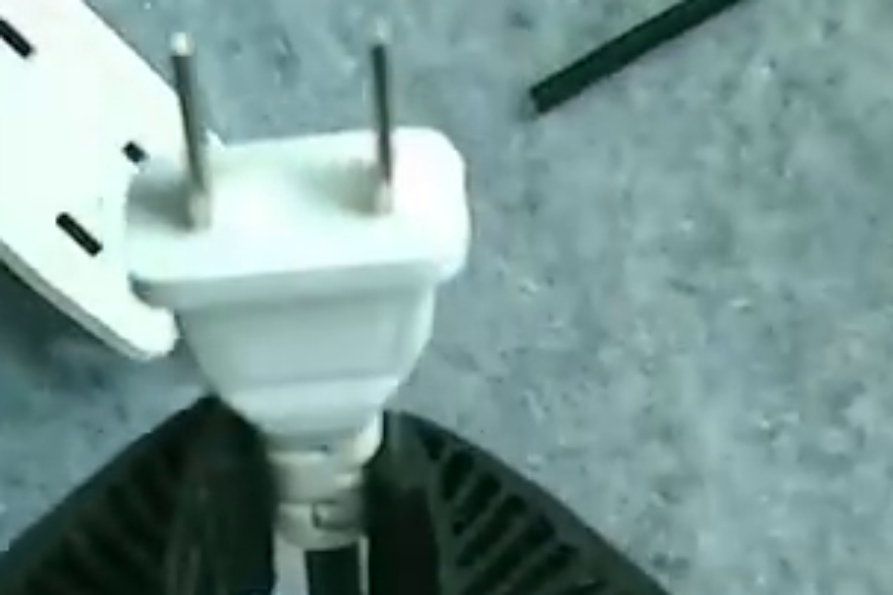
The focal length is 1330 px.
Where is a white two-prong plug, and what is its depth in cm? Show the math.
Location: (299, 257)
Edge pixels: (129, 228), (430, 320)
Size in the image = √((430 − 129)² + (320 − 228)²) = 315 px
Physical size ≈ 2.4 cm
Depth = focal length × physical size / size in the image = 1330 × 2.4 / 315 = 10.1 cm
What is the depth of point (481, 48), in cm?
18.7
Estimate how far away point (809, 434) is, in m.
0.197
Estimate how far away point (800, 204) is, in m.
0.194
